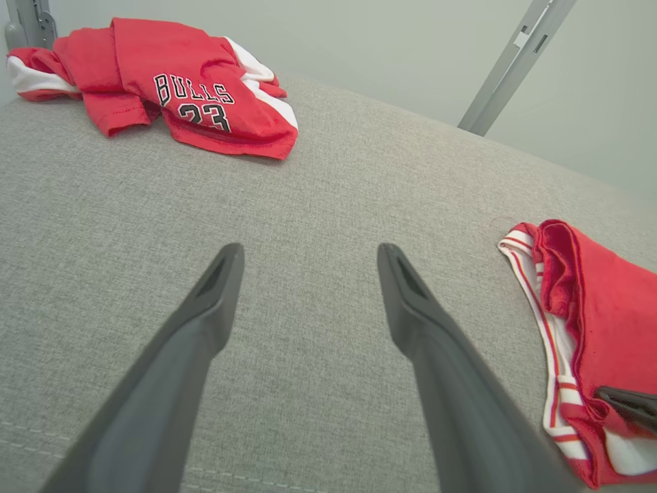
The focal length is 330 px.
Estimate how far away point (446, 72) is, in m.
0.716
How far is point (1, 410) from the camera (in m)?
0.139
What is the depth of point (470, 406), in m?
0.059
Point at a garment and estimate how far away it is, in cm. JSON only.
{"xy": [146, 69], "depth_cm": 25.6}
